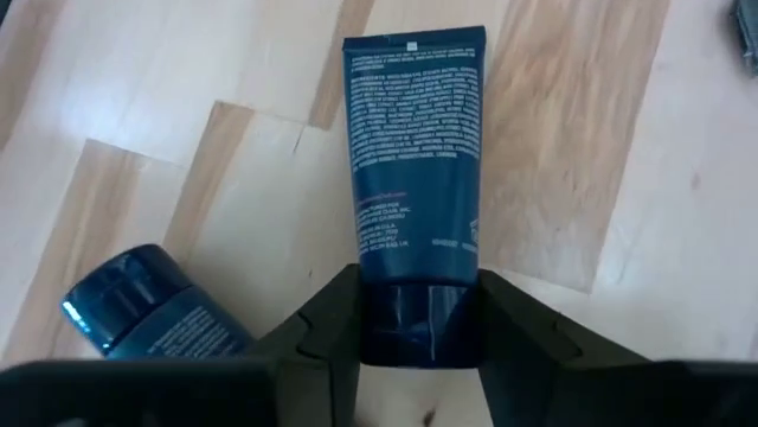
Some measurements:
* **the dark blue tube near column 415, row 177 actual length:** 9.0 centimeters
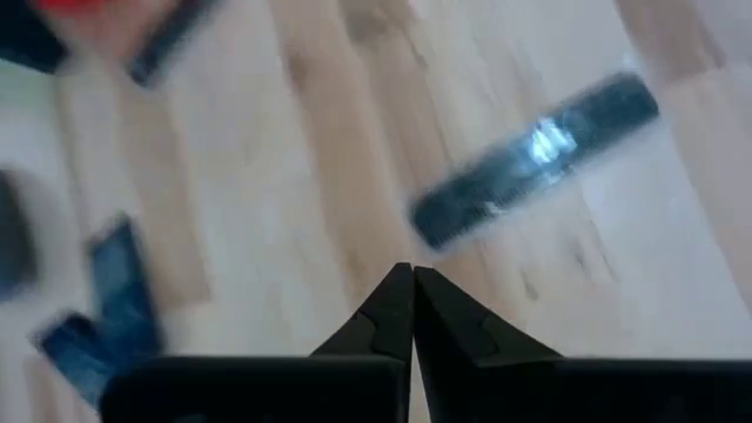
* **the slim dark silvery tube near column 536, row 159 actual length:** 13.1 centimeters
